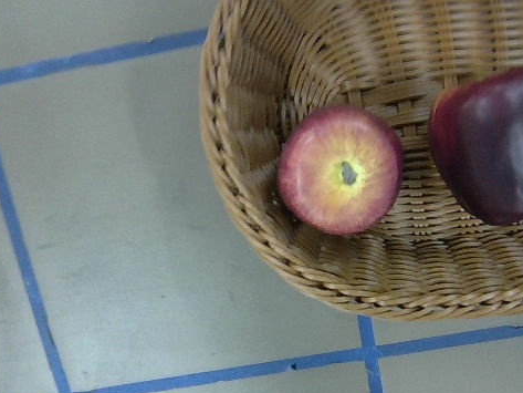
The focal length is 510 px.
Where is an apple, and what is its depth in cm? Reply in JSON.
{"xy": [341, 166], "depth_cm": 28.1}
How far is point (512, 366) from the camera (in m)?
0.382
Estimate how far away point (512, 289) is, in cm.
30.0
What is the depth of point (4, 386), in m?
0.398
